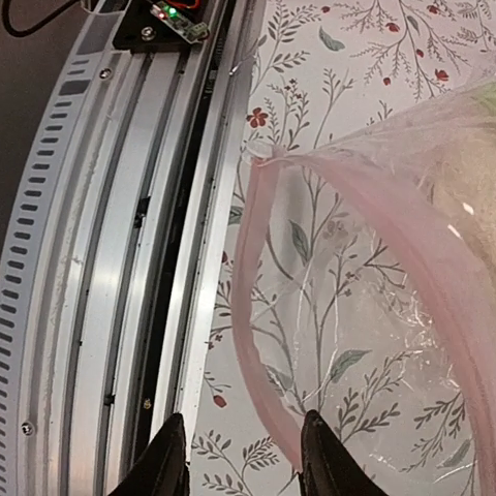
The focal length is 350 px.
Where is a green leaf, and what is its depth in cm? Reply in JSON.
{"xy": [350, 357], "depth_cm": 19.1}
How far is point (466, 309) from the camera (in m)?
0.18
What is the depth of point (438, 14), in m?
0.23
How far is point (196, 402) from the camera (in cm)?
19.6
